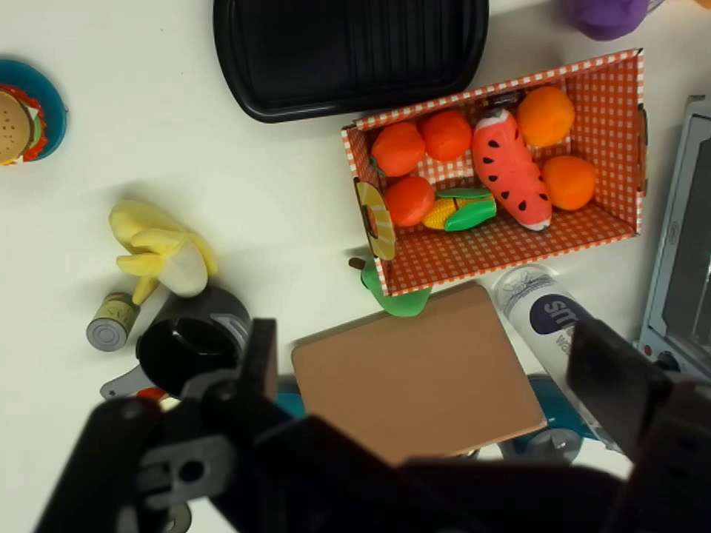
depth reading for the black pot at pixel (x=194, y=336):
64.3 centimeters
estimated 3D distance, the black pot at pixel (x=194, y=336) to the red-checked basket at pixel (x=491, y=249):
35.7 centimeters
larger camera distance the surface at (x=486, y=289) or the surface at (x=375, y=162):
the surface at (x=486, y=289)
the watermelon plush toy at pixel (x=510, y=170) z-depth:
56.3 centimeters
